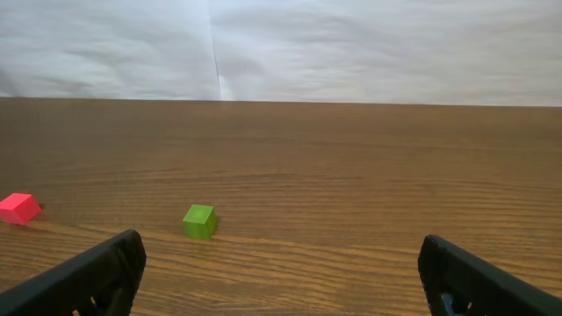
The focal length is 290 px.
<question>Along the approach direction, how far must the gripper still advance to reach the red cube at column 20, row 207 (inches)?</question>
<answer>7.8 inches.</answer>
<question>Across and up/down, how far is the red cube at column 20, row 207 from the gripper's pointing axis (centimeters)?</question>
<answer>Left by 31.6 centimeters / down by 13.8 centimeters.</answer>
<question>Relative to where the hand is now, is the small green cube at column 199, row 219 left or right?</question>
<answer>Left.</answer>
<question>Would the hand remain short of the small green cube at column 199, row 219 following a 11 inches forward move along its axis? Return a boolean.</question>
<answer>False</answer>
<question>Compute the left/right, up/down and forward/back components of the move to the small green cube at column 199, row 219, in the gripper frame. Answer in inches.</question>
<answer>Left by 3.6 inches / down by 5.2 inches / forward by 6.8 inches.</answer>
